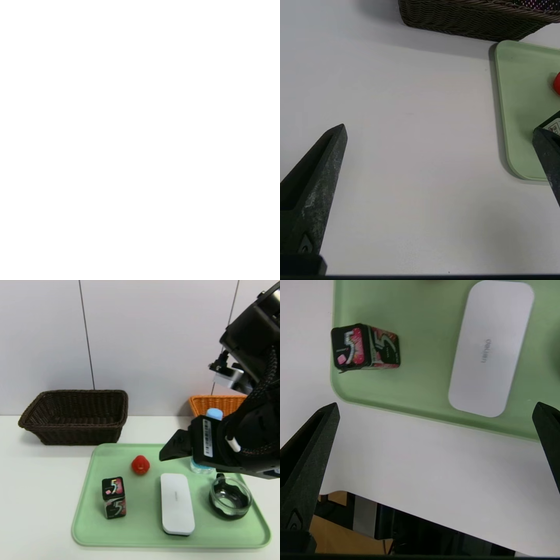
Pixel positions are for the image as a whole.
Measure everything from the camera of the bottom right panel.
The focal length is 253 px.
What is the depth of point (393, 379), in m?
0.33
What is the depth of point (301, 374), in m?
0.39
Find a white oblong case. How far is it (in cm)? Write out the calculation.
Position in the image: (491, 346)
Edges: (458, 338), (519, 353)
Apparent span = √((519 − 458)² + (353 − 338)²) = 63 px
Physical span ≈ 6.1 cm
Distance = focal length × physical span ÷ apparent span = 253 × 6.1 ÷ 63 = 24.5 cm
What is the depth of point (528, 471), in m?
0.28
